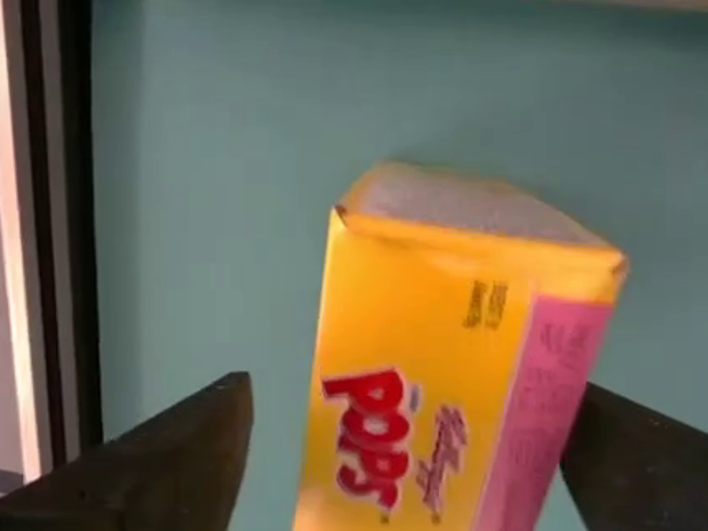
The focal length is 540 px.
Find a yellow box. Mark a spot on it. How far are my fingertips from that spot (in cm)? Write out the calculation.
Where the fingertips would meet: pixel (402, 395), depth ≈ 11.0 cm
Yellow box: pixel (448, 380), depth ≈ 8.1 cm
Forward = object depth − fingertip depth = 8.1 − 11.0 = -2.9 cm
Right of the fingertips ≈ 0.4 cm
Down from the fingertips ≈ -0.7 cm
Distance = √(forward² + right² + down²) = √((-2.9)² + 0.4² + (-0.7)²) = 3.0 cm
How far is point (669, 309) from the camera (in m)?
0.197
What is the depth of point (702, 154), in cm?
18.0
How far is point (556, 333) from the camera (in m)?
0.077
